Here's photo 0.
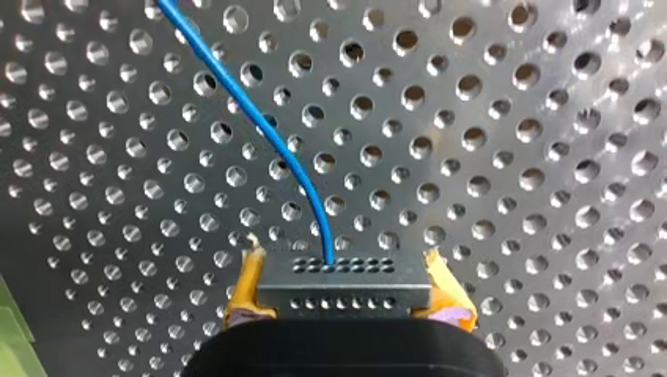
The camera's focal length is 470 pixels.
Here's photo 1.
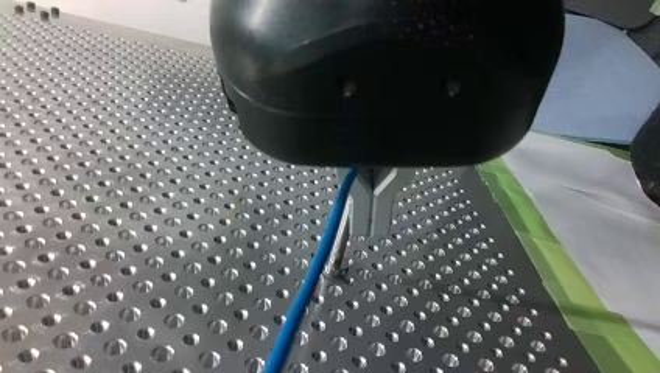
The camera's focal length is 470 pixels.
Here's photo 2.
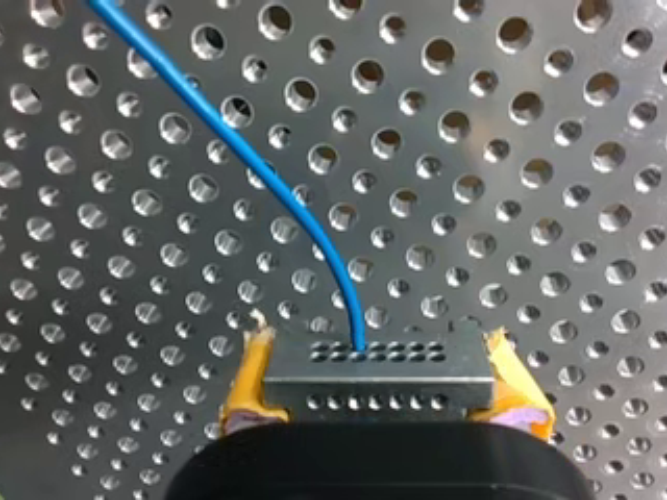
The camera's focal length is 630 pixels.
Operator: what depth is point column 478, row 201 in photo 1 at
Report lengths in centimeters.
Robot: Approx. 43.0 cm.
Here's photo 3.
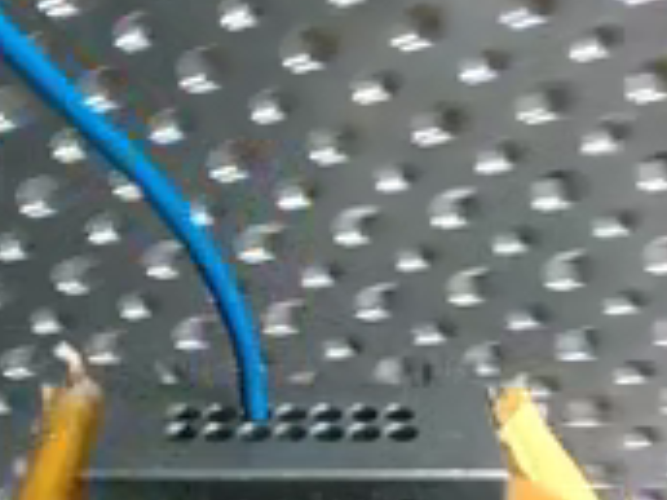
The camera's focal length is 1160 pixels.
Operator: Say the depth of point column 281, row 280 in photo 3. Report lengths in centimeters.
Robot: Approx. 24.5 cm.
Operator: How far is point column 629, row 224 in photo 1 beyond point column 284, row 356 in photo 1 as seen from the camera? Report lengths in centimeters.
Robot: Approx. 28.8 cm.
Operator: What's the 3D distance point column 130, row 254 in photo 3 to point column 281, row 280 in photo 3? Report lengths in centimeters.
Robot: Approx. 3.2 cm.
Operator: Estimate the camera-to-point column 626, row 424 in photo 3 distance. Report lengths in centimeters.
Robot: Approx. 27.0 cm.
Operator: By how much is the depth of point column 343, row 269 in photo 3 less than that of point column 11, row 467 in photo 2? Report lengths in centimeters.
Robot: 4.2 cm.
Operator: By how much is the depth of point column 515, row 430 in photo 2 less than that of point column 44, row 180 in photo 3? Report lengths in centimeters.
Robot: 14.0 cm.
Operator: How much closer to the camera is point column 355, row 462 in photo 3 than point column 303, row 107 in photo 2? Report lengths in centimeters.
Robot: 6.3 cm.
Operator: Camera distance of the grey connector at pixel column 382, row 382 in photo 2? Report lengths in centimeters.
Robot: Approx. 12.0 cm.
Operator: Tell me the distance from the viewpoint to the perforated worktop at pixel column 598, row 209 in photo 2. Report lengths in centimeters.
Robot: Approx. 18.8 cm.
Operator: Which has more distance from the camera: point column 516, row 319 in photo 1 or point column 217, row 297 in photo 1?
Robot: Point column 516, row 319 in photo 1.
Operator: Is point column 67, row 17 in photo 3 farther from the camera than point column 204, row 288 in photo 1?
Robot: No.
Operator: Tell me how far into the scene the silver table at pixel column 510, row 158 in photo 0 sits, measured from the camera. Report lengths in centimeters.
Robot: Approx. 18.8 cm.
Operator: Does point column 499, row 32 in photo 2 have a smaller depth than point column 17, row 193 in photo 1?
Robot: Yes.
